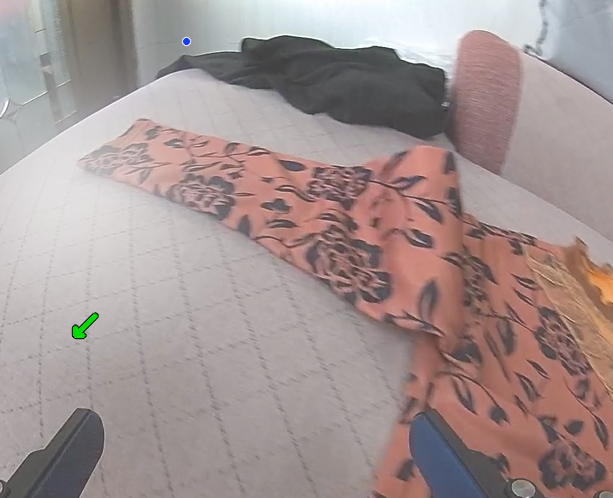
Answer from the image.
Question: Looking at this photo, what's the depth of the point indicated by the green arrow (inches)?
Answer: About 7.3 inches.

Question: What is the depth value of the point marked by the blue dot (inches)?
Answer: About 34.6 inches.

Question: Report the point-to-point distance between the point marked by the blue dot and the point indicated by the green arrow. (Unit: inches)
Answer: About 38.5 inches.

